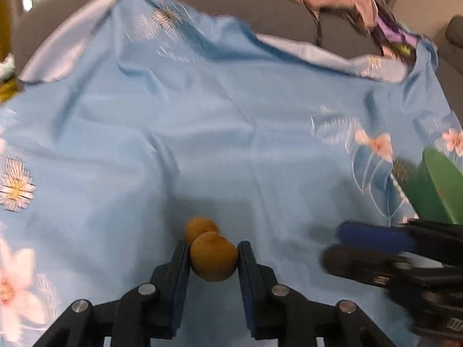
(1) Does the brownish-yellow round fruit seen at (214, 256) fit in 14 mm of space side to side?
Solution: No.
(2) Next, the distance between the light-blue floral cloth seen at (157, 115) and the brownish-yellow round fruit seen at (214, 256).
Solution: roughly 201 mm
(3) Given the light-blue floral cloth seen at (157, 115) and the brownish-yellow round fruit seen at (214, 256), return the one closer to the camera.
Solution: Going with the brownish-yellow round fruit.
